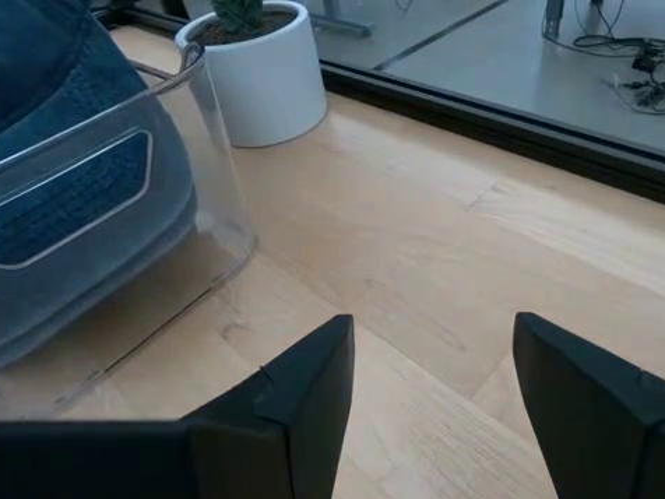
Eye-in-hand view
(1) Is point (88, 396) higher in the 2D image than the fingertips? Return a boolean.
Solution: false
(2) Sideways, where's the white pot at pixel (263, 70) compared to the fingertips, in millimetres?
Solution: left by 94
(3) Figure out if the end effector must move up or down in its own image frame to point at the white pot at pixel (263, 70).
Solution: up
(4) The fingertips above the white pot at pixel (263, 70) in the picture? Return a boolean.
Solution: false
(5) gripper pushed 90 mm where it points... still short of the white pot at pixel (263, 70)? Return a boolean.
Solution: true
